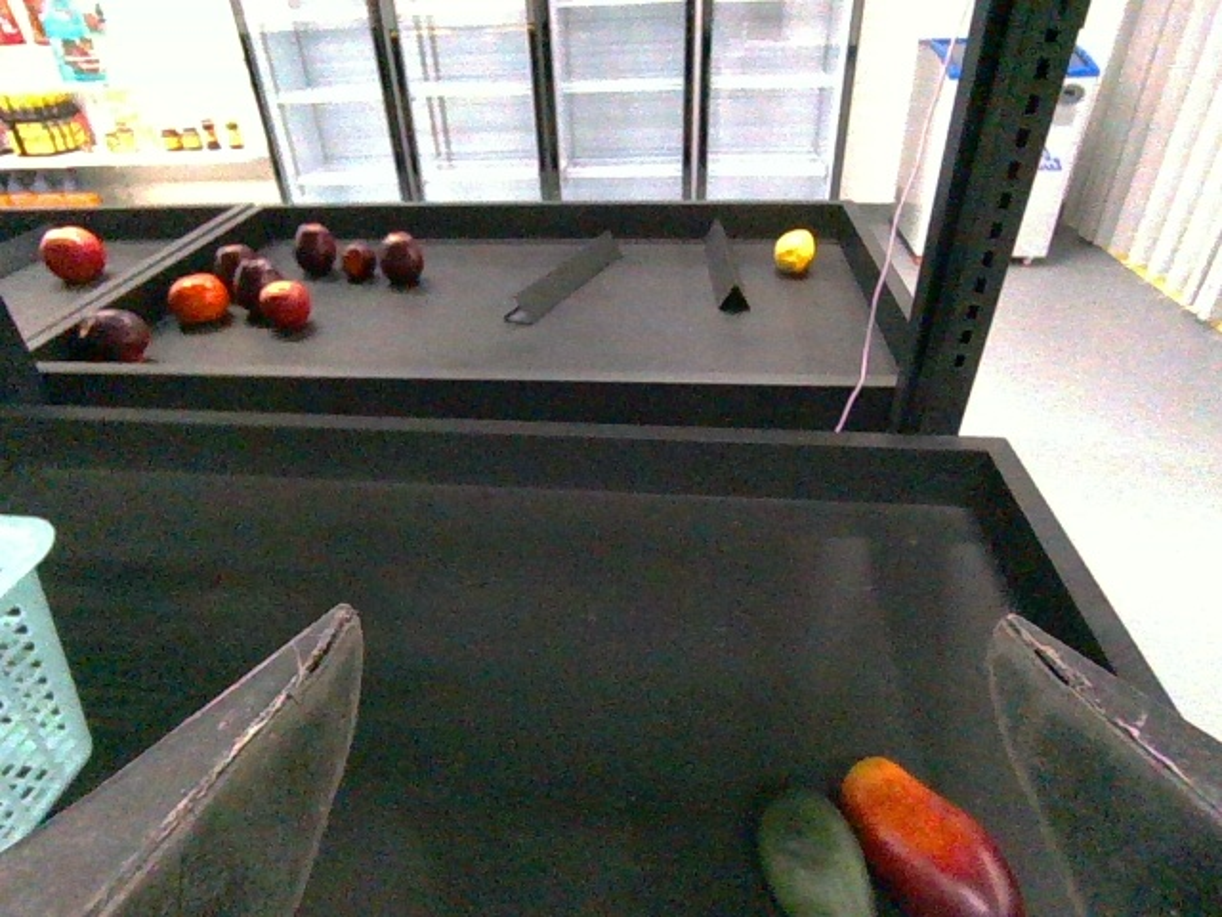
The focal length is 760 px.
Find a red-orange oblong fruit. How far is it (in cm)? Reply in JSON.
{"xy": [927, 849], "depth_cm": 44.6}
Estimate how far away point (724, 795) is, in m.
0.518
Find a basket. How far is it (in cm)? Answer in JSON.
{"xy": [44, 734], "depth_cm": 49.3}
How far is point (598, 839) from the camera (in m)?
0.495
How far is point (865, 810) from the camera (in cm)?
47.8
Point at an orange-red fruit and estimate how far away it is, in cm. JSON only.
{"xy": [69, 249], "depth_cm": 138.1}
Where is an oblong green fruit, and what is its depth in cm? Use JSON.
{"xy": [812, 860], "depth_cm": 44.3}
